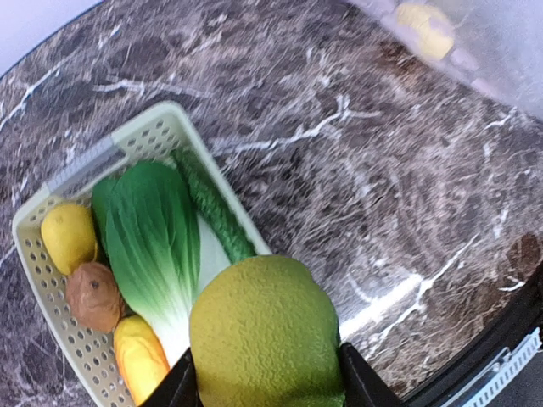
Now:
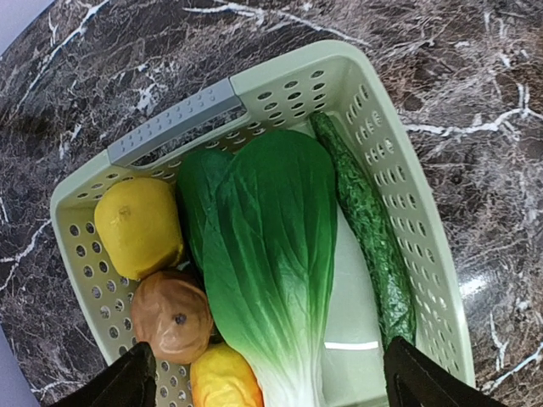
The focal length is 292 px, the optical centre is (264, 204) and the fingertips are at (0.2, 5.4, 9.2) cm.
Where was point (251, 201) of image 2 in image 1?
[129, 205]
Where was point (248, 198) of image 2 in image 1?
[127, 204]
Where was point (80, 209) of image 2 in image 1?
[32, 230]
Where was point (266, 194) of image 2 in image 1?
[138, 199]
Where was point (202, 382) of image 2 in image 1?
[119, 345]
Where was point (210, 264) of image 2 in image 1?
[111, 248]
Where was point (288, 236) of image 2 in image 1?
[153, 224]
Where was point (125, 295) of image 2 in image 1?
[63, 287]
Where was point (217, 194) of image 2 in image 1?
[111, 204]
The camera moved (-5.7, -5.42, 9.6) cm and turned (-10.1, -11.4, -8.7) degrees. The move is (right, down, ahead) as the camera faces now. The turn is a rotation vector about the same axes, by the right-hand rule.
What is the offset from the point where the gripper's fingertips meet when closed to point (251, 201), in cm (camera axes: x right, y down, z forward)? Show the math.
Same point in image 1: (129, 205)
Lens distortion: small
With the camera's turn undone = (129, 205) rotated by (10.1, 11.4, 8.7) degrees = (197, 139)
Disparity in y = 139 − 201 = -62 px
Pixels from centre = 139 − 204 = -65 px
Depth = (focal length × move down − pixels from centre × move ahead) / disparity = (292 × (-5.42) − (-65) × 9.6) / (-62) = (-1582.64 − (-624)) / (-62) = -958.64 / (-62) = 15.5 cm
Right of the camera = (x − centre x) × depth / focal length = (251 − 264) × 15.5 / 292 = -0.7 cm
Down from the camera = (y − centre y) × depth / focal length = (201 − 204) × 15.5 / 292 = -0.2 cm
From the fingertips = (right, down, depth) − fingertips = (-0.7, -0.2, 15.5) − (0.2, 5.4, 9.2) = (-0.9, -5.6, 6.3) cm
Between the fingers? no
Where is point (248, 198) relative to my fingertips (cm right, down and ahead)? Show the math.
Same point in image 1: (127, 204)
Lens distortion: large, but it has little effect on this depth
With the camera's turn undone = (127, 204) rotated by (10.1, 11.4, 8.7) degrees = (196, 138)
Disparity in y = 138 − 198 = -60 px
Pixels from centre = 138 − 204 = -66 px
Depth = (focal length × move down − pixels from centre × move ahead) / disparity = (292 × (-5.42) − (-66) × 9.6) / (-60) = (-1582.64 − (-633.6)) / (-60) = -949.04 / (-60) = 15.8 cm
Right of the camera = (x − centre x) × depth / focal length = (248 − 264) × 15.8 / 292 = -0.9 cm
Down from the camera = (y − centre y) × depth / focal length = (198 − 204) × 15.8 / 292 = -0.3 cm
From the fingertips = (right, down, depth) − fingertips = (-0.9, -0.3, 15.8) − (0.2, 5.4, 9.2) = (-1.1, -5.7, 6.6) cm
Between the fingers? no
